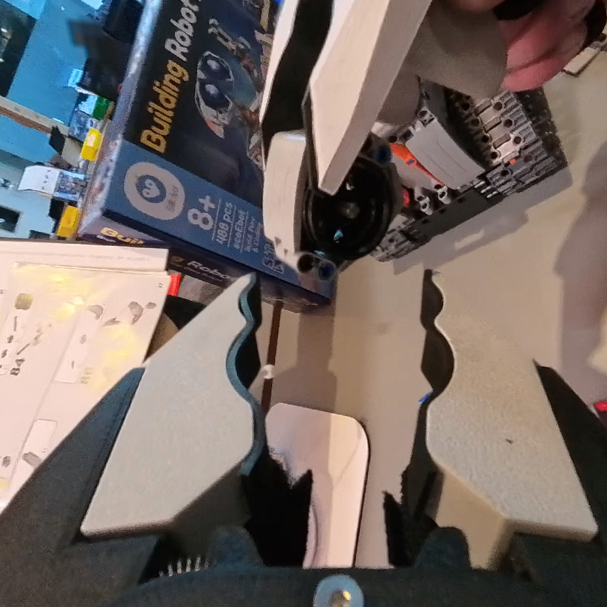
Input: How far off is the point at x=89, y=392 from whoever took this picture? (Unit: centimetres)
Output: 28.7 centimetres.
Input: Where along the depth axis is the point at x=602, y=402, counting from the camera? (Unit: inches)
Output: 8.0 inches.
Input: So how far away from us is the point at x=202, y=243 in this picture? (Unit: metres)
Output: 0.348 metres.
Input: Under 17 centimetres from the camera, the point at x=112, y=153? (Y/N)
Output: N.
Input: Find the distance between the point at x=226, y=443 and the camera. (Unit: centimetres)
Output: 7.4 centimetres.
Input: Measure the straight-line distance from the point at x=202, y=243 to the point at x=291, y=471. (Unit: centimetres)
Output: 23.2 centimetres.
